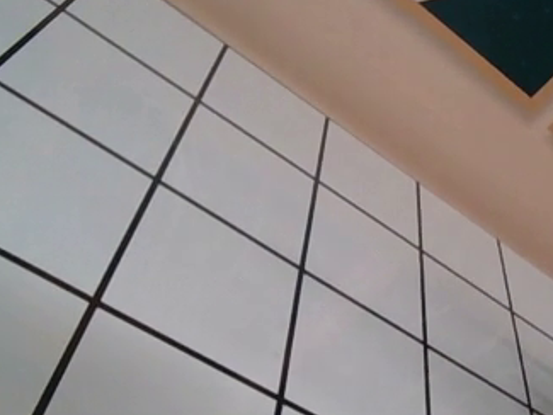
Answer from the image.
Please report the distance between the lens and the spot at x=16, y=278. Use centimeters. The range from the camera to the spot at x=16, y=278 is 28.9 cm.
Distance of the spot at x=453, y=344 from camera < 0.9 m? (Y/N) Y.
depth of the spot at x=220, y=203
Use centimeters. The camera sees the spot at x=220, y=203 at a depth of 40.3 cm.
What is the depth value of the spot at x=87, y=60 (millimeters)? The distance from the camera to the spot at x=87, y=60 is 422 mm.
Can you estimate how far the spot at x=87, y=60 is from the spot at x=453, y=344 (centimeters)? Taking depth into account, the spot at x=453, y=344 and the spot at x=87, y=60 are 29.6 cm apart.
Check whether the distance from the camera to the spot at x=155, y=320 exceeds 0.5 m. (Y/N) N.
